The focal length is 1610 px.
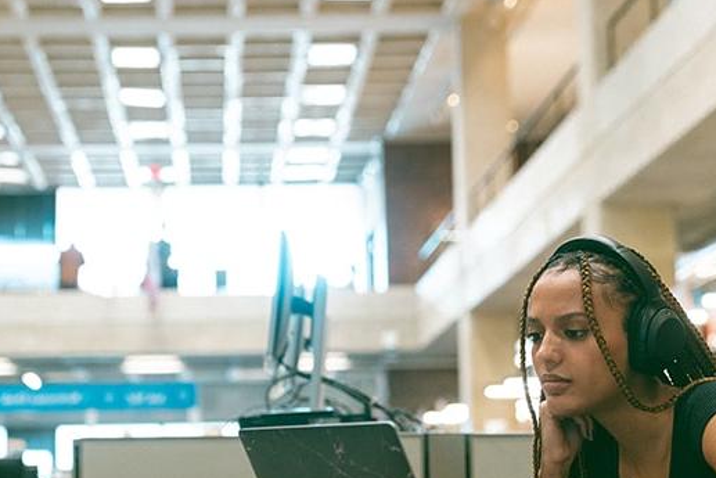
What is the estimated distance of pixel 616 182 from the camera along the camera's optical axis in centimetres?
1236

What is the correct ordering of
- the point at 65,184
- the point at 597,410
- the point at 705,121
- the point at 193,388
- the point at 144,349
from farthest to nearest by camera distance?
the point at 65,184, the point at 144,349, the point at 193,388, the point at 705,121, the point at 597,410

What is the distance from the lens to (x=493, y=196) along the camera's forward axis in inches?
755

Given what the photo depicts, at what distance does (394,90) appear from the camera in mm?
22896

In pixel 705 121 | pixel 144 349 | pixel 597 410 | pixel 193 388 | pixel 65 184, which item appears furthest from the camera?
pixel 65 184

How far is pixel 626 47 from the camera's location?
41.2ft

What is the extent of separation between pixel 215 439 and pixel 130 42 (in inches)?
590

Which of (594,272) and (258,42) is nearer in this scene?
(594,272)

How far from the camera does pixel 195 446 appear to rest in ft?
17.6

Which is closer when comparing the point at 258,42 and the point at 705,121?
the point at 705,121

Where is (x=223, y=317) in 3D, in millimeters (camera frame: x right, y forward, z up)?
(-1958, 23430, -1151)

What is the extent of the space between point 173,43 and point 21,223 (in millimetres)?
10501

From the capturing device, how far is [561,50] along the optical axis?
71.0ft

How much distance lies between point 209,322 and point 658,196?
11676mm

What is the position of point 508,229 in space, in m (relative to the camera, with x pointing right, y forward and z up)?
(1.56, 16.71, 0.10)

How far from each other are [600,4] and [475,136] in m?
7.10

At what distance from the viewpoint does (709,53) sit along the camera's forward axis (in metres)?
10.0

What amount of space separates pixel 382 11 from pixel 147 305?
21.3 feet

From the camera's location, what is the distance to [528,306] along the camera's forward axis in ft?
7.53

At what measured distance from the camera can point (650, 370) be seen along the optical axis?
2.22 metres

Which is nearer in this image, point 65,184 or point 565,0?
point 565,0

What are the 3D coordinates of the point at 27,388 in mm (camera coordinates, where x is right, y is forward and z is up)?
(-3447, 16677, -1558)

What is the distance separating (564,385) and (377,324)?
21.5m
